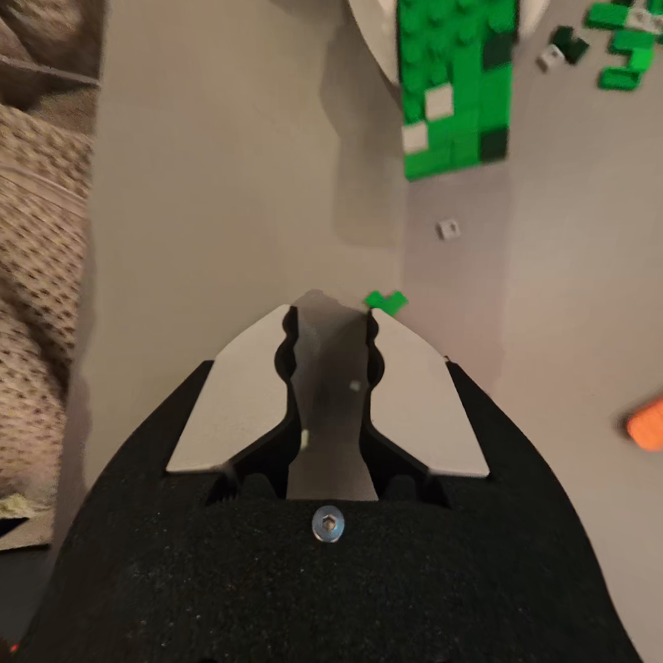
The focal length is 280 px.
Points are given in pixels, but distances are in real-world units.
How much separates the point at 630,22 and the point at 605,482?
21.5cm

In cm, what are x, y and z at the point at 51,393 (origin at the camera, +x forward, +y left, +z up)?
(17.1, 17.2, -3.8)

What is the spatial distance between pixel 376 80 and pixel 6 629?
2.015 feet

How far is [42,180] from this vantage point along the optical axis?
163mm

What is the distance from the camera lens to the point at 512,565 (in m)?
0.04

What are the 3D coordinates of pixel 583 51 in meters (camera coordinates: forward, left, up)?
(0.129, -0.117, 0.130)

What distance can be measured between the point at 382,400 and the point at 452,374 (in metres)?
0.03

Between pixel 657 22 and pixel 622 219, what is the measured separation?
0.291 ft

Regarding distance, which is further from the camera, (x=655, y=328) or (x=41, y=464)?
(x=41, y=464)

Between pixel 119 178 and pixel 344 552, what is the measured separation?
8.33 inches

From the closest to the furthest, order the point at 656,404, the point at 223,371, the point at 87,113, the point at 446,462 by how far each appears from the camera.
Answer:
the point at 446,462, the point at 223,371, the point at 656,404, the point at 87,113

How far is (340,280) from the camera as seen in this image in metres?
0.15

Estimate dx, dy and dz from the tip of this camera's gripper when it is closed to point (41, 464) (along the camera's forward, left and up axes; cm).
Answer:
(5.8, 21.0, -10.6)

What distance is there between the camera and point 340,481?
152mm

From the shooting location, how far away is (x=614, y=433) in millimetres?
135

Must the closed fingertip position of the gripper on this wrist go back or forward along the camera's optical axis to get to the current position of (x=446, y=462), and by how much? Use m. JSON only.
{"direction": "back", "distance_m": 0.080}

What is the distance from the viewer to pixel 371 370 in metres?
0.11

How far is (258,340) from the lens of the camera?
0.10m

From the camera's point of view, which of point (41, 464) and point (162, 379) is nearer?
point (162, 379)

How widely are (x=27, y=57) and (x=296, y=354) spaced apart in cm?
28.5

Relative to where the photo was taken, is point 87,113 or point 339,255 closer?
point 339,255

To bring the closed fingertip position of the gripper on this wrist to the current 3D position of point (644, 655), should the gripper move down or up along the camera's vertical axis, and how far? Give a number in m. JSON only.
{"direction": "down", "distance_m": 0.166}

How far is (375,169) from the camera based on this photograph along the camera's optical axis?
146mm

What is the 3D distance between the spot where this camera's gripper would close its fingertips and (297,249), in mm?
41

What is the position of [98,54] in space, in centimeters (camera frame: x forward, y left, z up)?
(25.9, 21.7, 25.8)

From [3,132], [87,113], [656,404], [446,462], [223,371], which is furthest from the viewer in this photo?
[87,113]

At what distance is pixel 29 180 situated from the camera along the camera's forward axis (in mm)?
161
